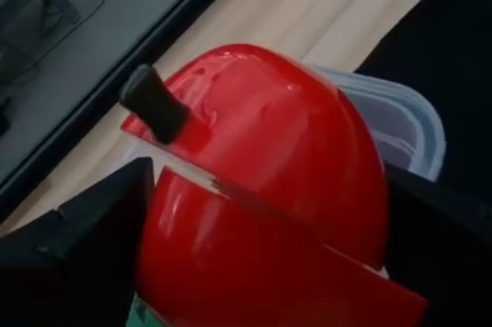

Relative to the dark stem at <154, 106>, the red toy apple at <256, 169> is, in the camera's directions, 19 millimeters to the right, 11 millimeters down and 8 millimeters back.
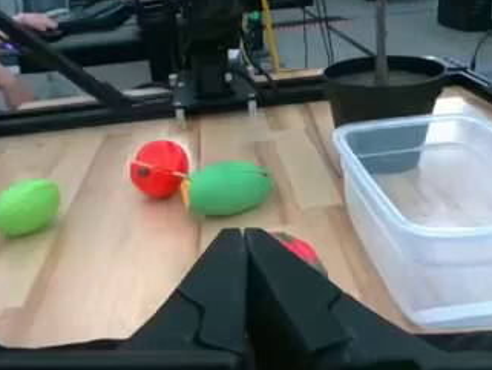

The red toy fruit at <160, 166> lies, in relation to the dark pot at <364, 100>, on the left side of it in the image.
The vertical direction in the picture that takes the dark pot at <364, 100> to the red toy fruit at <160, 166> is down.
